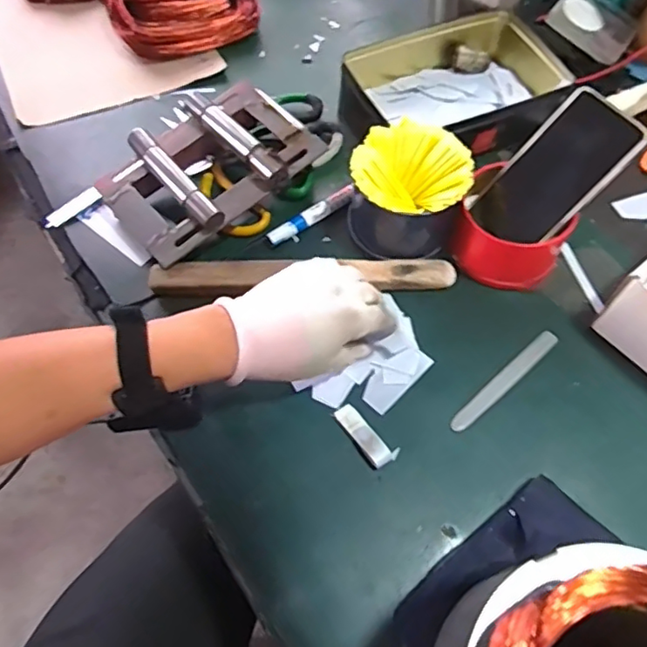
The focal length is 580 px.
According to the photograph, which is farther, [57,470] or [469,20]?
[57,470]

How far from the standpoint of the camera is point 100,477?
1.270m

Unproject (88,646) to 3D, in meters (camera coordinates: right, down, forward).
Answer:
(-0.208, 0.286, 0.514)

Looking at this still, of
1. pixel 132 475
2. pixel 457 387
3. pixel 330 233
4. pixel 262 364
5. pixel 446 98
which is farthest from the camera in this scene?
pixel 132 475

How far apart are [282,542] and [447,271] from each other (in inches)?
11.23

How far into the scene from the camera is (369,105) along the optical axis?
2.106 ft

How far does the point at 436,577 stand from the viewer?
16.69 inches

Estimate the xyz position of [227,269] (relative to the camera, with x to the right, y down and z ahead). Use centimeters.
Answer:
(-9.0, -5.1, 53.9)

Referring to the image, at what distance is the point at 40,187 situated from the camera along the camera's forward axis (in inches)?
24.47

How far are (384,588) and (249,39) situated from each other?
2.145 ft

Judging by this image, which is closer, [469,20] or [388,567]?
[388,567]

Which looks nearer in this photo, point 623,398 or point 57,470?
point 623,398

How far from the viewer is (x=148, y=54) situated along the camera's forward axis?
0.724m

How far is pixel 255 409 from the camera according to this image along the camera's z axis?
1.632 feet

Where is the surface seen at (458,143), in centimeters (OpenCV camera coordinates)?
(12.1, -16.1, 52.0)

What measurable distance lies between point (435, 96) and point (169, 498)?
0.545 meters

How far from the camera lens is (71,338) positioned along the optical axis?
1.318 feet

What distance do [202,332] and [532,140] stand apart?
34.9 cm

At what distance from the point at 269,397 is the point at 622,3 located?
69.4 centimetres

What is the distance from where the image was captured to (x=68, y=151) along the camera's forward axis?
65.0 centimetres

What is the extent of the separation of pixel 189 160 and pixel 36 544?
95.2 cm

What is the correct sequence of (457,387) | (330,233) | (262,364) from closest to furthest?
(262,364) < (457,387) < (330,233)

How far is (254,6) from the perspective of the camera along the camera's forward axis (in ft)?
2.367
